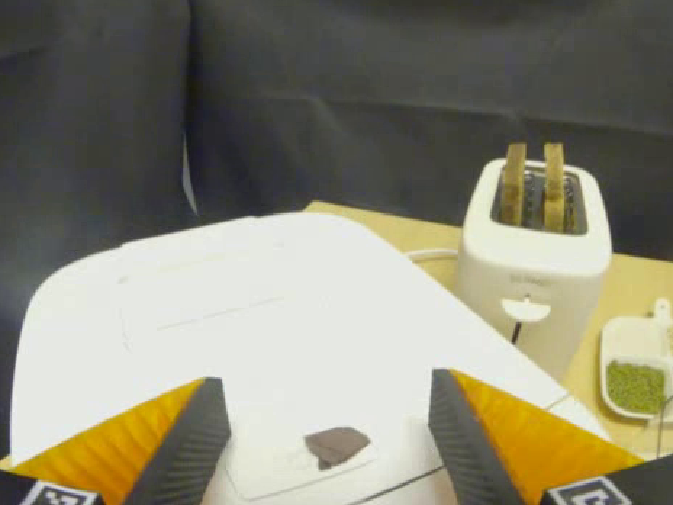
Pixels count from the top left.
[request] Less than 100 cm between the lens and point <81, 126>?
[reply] Yes.
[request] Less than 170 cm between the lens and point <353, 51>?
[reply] Yes.
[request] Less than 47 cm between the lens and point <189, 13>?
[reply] No.
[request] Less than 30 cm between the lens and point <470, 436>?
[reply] Yes.
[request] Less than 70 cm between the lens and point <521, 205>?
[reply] Yes.
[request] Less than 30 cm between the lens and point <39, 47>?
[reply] No.
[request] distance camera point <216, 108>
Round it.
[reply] 92 cm.
